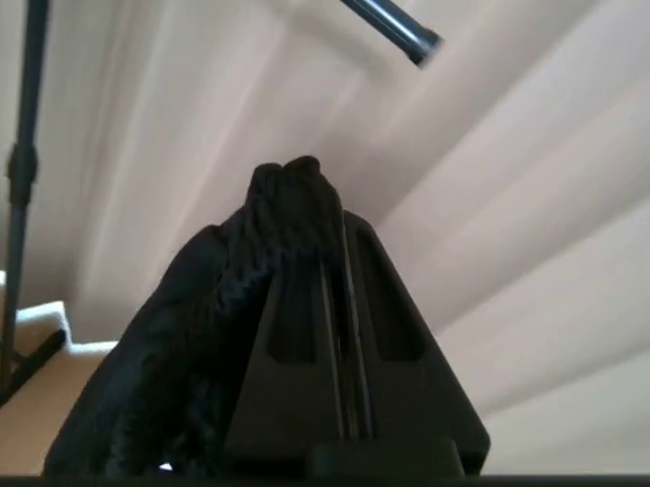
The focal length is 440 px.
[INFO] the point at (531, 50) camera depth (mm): 430
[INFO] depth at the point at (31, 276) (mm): 1033
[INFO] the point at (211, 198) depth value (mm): 712
